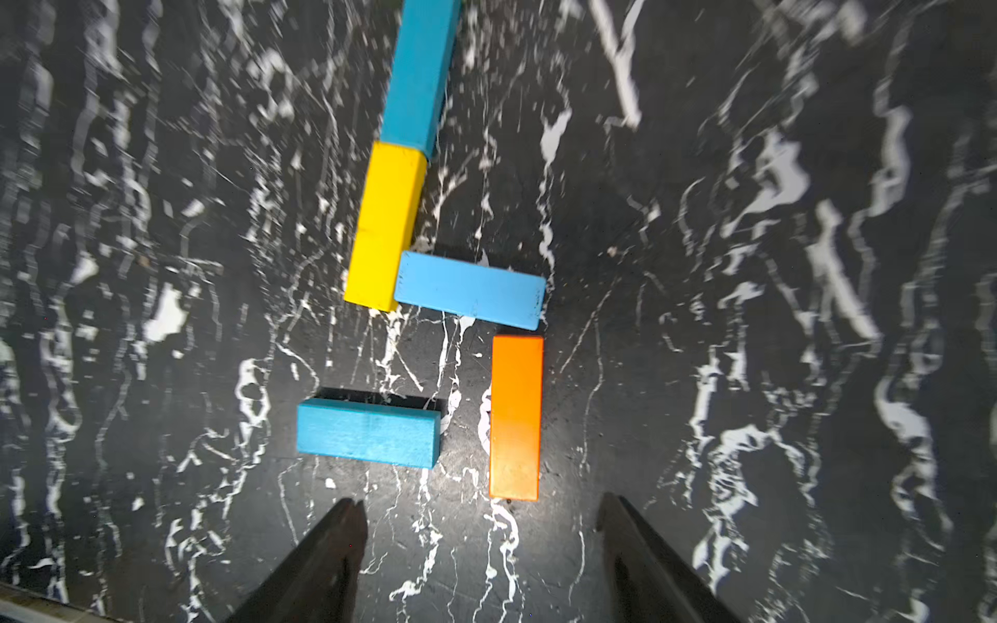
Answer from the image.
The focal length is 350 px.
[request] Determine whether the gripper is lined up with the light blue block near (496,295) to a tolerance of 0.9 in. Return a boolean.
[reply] true
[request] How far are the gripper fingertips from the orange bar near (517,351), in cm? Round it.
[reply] My estimate: 11 cm.
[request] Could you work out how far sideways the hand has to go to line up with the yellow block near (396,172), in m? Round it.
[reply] Around 0.05 m left.
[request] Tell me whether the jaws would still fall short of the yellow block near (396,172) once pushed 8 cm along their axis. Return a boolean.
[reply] true
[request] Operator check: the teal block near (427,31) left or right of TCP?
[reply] Easy: left.
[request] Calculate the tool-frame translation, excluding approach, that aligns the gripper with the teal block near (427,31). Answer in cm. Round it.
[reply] You'd move 3 cm left and 13 cm up.
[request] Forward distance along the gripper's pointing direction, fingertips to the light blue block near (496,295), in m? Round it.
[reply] 0.12 m forward.
